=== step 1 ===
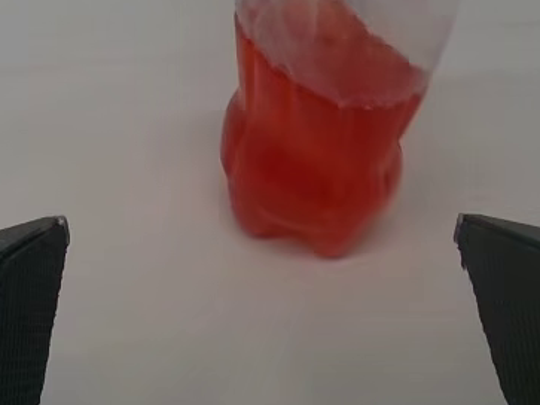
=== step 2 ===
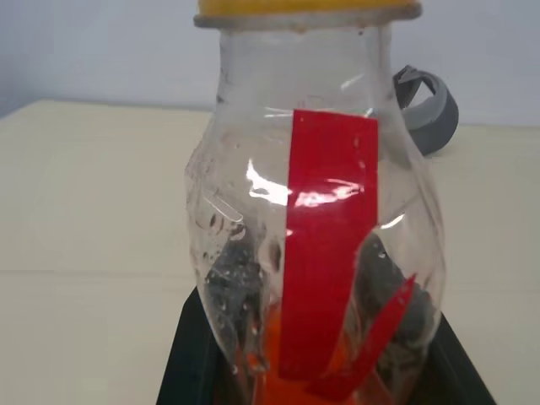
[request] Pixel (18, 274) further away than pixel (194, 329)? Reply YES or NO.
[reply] YES.
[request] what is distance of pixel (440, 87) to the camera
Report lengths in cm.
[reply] 38.8
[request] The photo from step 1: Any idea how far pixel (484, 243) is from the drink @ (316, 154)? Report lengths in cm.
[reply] 7.3
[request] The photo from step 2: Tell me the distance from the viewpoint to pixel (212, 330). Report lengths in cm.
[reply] 6.2
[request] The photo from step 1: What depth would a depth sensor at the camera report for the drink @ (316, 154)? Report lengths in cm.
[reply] 16.6
